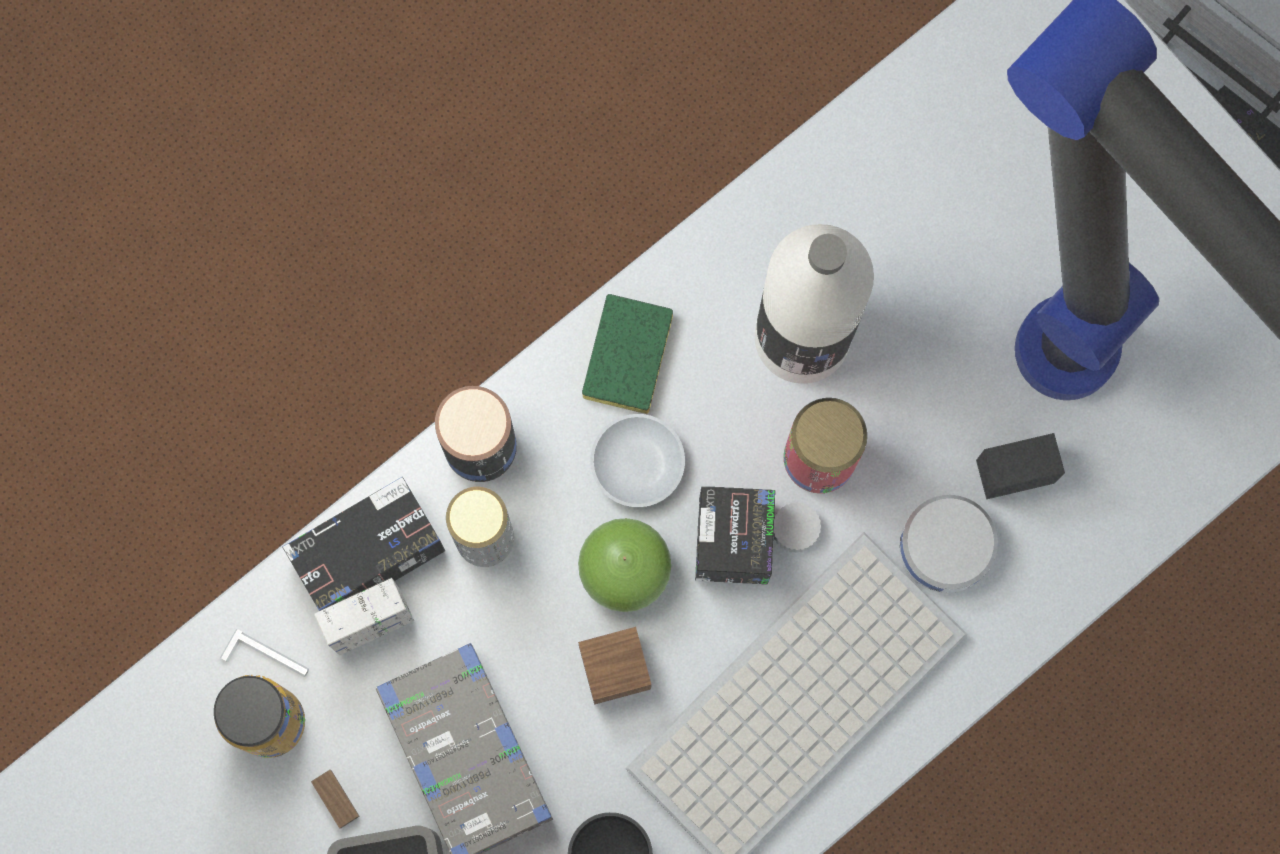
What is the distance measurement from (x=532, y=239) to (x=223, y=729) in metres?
1.26

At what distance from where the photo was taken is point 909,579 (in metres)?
2.32

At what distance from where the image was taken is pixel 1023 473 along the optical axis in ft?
7.51

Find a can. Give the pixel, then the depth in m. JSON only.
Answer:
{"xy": [948, 543], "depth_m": 2.303}

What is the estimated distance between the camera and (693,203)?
3324mm

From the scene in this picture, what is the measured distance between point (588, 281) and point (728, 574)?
108.7 cm

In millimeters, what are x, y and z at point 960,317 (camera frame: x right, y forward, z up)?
(294, 2376, 101)

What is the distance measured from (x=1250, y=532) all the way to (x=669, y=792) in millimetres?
1235

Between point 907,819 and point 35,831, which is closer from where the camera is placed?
point 35,831

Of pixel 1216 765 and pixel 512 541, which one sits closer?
pixel 512 541

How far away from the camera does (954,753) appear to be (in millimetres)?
3197

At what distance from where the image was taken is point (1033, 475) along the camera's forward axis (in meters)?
2.29

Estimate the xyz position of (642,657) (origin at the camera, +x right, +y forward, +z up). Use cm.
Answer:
(0.2, 226.5, -20.2)

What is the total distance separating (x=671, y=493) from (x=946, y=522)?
0.817 ft

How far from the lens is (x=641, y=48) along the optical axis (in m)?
3.36

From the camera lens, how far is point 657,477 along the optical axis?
234.4 centimetres

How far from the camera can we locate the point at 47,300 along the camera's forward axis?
10.817ft
